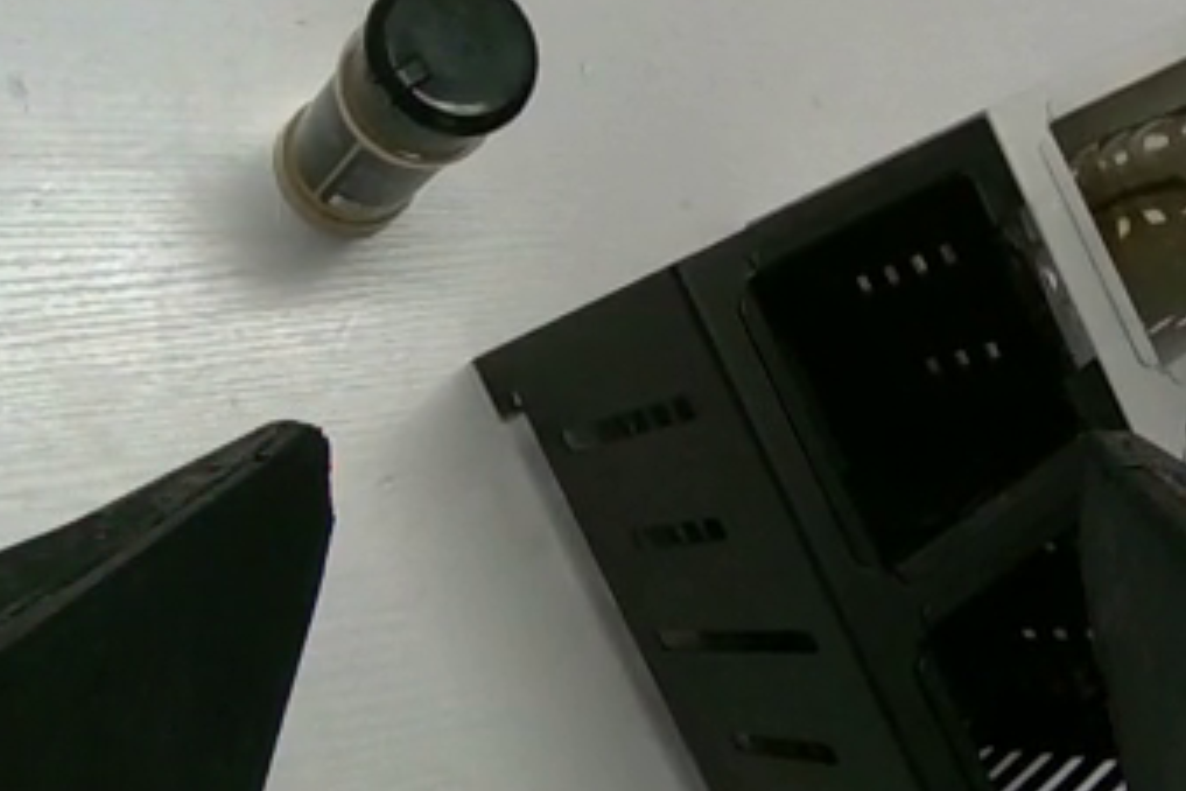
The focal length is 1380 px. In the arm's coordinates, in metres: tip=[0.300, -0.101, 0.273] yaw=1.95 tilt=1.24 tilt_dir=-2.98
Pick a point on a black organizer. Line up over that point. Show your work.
Black organizer: at (809, 435)
Where the gripper would land: (216, 606)
Gap right in the image ≈ 0.100 m
Gap up in the image ≈ 0.034 m
Image right, in the arm's axes = (cos(yaw), sin(yaw)) = (cos(1.95), sin(1.95)) = (-0.370, 0.929)
Image up, in the arm's axes = (-sin(yaw), cos(yaw)) = (-0.929, -0.370)
Move = gap right × image right + gap up × image up = 0.100 × (-0.370, 0.929) + 0.034 × (-0.929, -0.370) = (-0.069, 0.080) m
Target = tip + move = (0.300, -0.101) + (-0.069, 0.080) = (0.231, -0.021) m
Length of the move = √((-0.069)² + 0.080²) = 0.106 m
Lined up already (within 0.02 m)? 0.106 ≥ 0.02, so no
